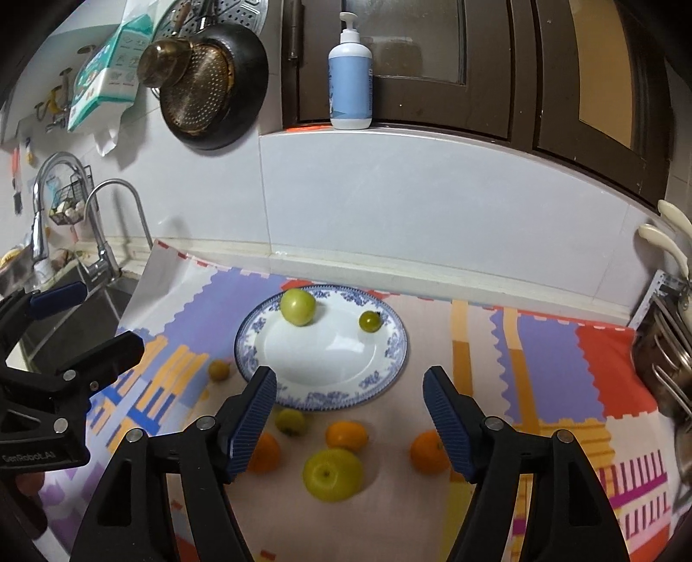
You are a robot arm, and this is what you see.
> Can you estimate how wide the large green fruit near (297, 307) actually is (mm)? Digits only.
52
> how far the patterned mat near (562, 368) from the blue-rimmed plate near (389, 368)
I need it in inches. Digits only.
10.4
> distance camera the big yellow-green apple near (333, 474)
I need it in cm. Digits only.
16.8
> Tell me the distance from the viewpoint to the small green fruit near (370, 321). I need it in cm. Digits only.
34.5
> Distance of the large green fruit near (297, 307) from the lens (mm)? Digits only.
339
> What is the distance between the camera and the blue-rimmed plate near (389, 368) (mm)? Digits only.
294
